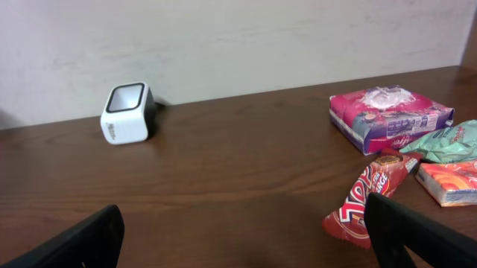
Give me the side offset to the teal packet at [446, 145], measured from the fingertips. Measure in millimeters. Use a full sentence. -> The off-center distance of the teal packet at [446, 145] from the gripper centerline is 259 millimeters right.
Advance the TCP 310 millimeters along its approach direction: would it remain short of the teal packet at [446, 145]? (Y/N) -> N.
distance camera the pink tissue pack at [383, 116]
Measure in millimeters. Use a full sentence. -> The distance between the lens and the pink tissue pack at [383, 116] is 343 millimeters.
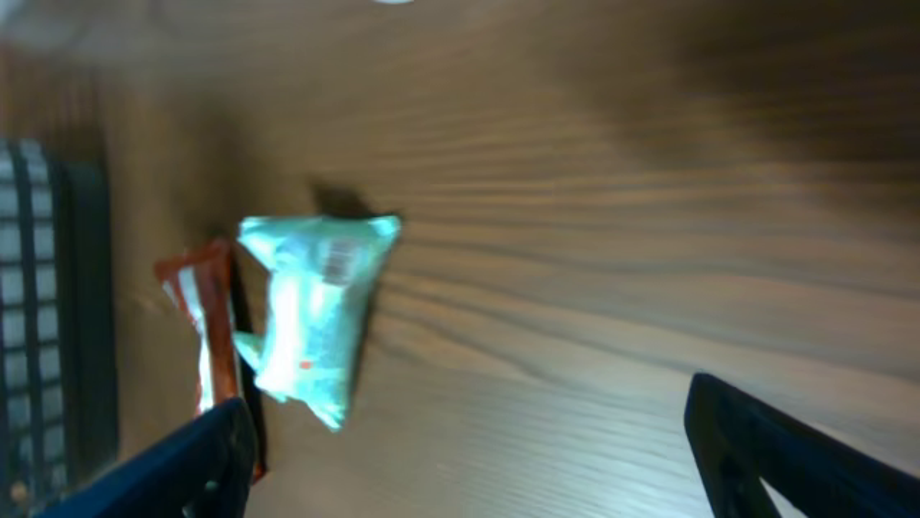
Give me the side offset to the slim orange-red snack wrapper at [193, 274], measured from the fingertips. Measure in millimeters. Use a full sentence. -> The off-center distance of the slim orange-red snack wrapper at [193, 274] from the gripper centerline is 176 millimeters left.
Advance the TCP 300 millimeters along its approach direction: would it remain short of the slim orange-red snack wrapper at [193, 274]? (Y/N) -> N.
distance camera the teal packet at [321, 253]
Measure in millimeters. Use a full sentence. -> The distance between the lens and the teal packet at [321, 253] is 230 millimeters.
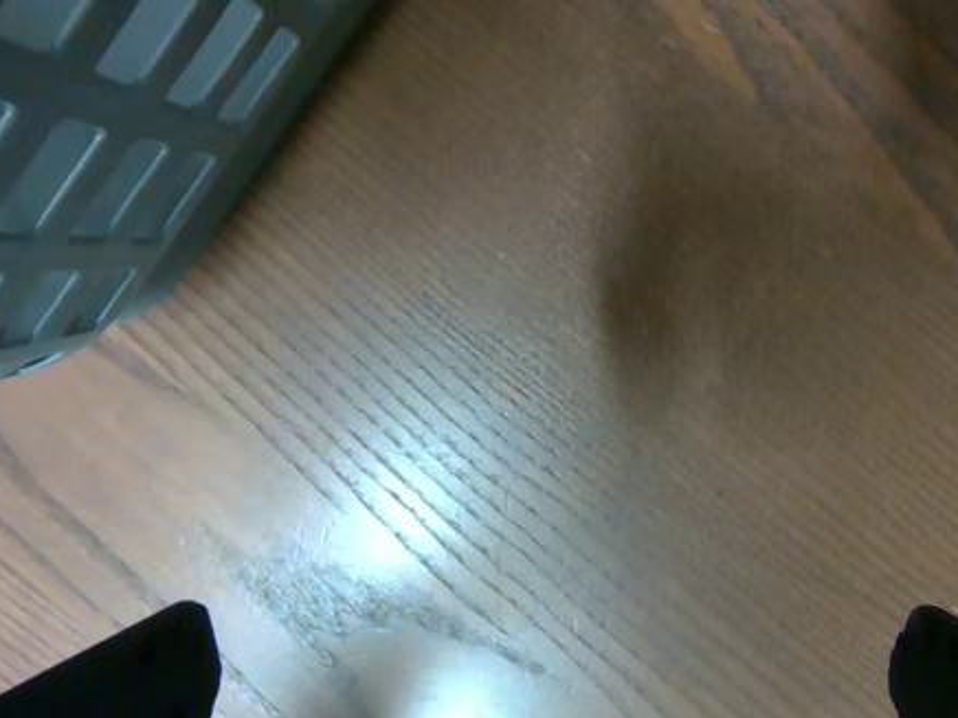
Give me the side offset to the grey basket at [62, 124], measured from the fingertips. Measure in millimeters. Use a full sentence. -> The off-center distance of the grey basket at [62, 124] from the gripper centerline is 85 millimeters left.
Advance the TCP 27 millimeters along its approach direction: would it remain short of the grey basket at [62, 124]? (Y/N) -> Y.
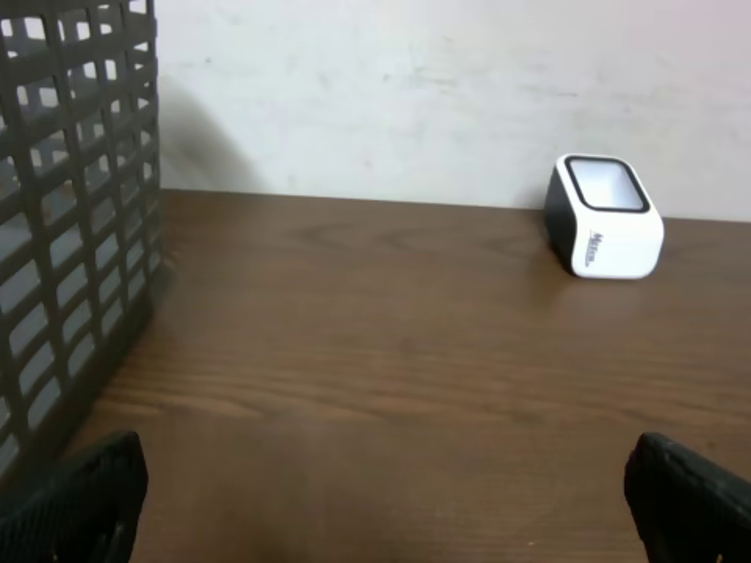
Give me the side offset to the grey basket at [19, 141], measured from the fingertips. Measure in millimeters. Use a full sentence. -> The off-center distance of the grey basket at [19, 141] from the gripper centerline is 141 millimeters left.
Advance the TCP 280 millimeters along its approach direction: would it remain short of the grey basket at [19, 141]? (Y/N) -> N.
